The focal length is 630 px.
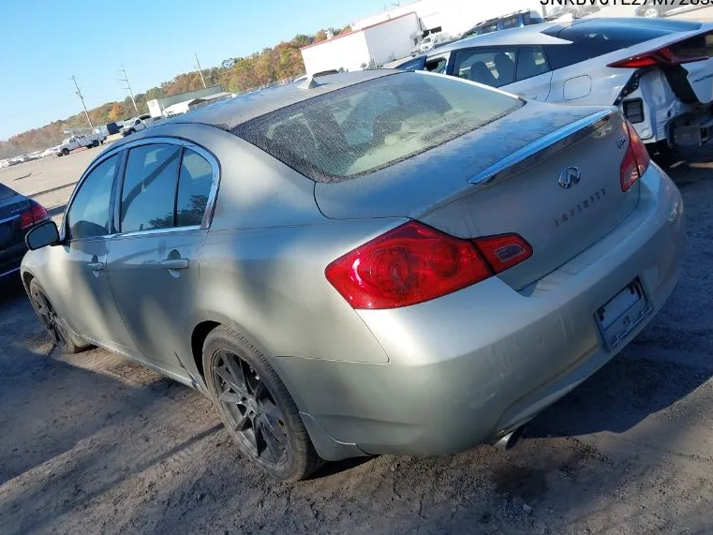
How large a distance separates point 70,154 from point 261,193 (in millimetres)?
63338

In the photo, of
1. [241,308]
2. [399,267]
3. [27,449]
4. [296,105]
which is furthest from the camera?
[27,449]

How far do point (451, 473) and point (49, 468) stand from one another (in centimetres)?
231

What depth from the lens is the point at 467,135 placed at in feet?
8.83

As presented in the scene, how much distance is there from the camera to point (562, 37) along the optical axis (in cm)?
558

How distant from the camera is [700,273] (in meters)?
3.80

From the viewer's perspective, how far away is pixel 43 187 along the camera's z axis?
79.6ft

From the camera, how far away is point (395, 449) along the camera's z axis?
2.26 m

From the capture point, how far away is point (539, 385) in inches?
86.1

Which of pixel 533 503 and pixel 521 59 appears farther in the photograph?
pixel 521 59

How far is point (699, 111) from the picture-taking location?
5.08m

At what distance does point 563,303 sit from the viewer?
2199mm

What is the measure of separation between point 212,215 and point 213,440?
52.9 inches

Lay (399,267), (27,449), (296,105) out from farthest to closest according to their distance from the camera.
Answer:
(27,449)
(296,105)
(399,267)

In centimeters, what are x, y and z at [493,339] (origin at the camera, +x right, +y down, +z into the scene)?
(44, 23, 205)

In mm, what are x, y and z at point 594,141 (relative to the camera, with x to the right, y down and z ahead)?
(966, -510, 2558)

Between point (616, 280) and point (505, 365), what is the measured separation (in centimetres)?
63

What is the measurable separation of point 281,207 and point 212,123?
80 cm

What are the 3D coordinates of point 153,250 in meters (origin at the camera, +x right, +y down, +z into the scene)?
(-1.00, -0.08, 3.10)

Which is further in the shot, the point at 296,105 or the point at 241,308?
the point at 296,105

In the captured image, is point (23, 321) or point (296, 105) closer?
point (296, 105)

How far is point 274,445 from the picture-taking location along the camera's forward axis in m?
2.85

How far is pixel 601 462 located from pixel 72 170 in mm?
31727
